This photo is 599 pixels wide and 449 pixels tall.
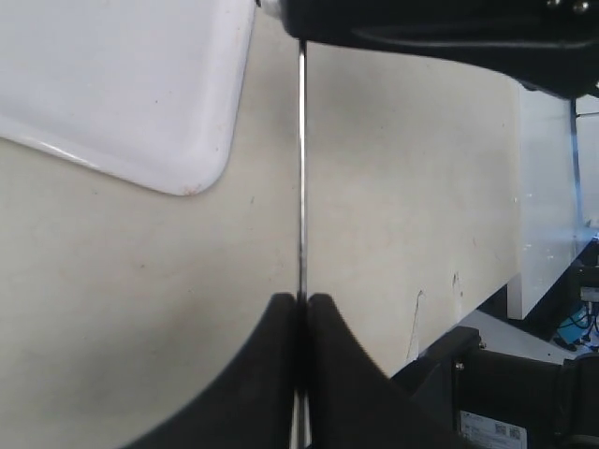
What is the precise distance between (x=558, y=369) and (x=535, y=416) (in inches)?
1.95

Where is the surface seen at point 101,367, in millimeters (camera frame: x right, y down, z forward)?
(-81, 67, 191)

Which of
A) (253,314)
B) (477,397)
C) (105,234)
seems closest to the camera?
(105,234)

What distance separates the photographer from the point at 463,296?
56.8cm

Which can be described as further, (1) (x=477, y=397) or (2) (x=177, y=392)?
(1) (x=477, y=397)

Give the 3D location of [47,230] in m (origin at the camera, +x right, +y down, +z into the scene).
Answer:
(-0.094, 0.010, 0.175)

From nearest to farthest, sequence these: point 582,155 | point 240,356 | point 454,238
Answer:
point 240,356
point 454,238
point 582,155

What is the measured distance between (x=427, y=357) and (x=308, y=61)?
304 mm

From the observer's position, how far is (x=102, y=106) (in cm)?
19.4

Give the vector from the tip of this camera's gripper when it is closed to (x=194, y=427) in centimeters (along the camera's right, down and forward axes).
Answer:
(-1.5, -0.2, -5.8)

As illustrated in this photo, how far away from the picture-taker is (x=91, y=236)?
0.19 meters

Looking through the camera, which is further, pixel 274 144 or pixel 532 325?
pixel 532 325

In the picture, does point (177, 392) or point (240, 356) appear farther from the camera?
point (177, 392)

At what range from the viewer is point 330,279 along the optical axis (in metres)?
0.33

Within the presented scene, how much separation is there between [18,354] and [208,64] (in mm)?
156

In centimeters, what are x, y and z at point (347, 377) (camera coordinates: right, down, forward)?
(0.8, 2.9, 7.8)

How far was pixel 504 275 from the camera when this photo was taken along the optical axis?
0.73 m

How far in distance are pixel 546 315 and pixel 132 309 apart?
1522 mm

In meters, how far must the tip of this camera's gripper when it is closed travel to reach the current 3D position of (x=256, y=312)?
0.15

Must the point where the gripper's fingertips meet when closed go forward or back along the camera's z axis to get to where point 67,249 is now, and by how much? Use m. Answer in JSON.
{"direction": "forward", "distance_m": 0.061}

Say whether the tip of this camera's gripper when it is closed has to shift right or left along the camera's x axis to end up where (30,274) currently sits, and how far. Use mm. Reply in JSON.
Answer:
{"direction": "left", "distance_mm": 99}

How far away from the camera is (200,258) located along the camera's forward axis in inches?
9.20

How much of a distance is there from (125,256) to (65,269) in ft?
0.08

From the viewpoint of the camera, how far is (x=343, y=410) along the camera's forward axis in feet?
0.22

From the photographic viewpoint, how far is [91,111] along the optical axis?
19.0 centimetres

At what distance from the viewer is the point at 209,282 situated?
23.8cm

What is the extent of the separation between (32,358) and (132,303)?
0.04 metres
